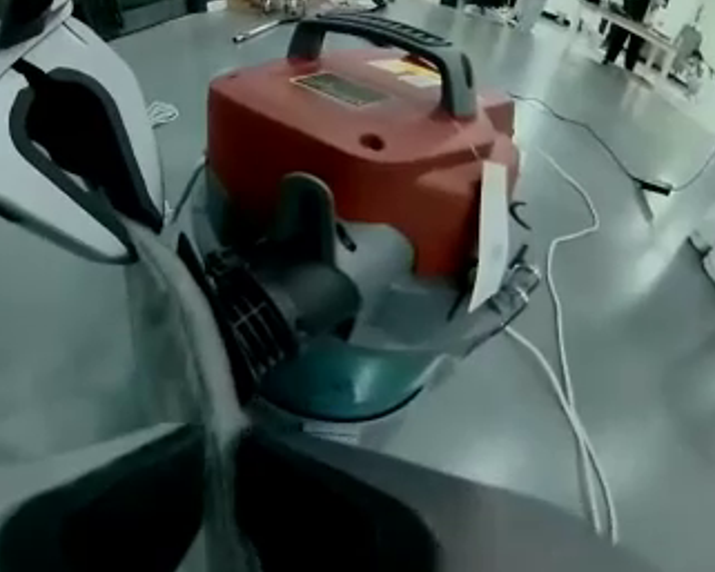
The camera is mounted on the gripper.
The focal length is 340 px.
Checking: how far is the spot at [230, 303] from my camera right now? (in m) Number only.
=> 0.149
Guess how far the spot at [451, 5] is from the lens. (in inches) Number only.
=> 130.6
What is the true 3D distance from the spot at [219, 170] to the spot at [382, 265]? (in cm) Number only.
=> 12.3
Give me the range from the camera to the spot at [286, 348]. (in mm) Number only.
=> 158
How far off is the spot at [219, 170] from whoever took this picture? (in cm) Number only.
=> 20.3
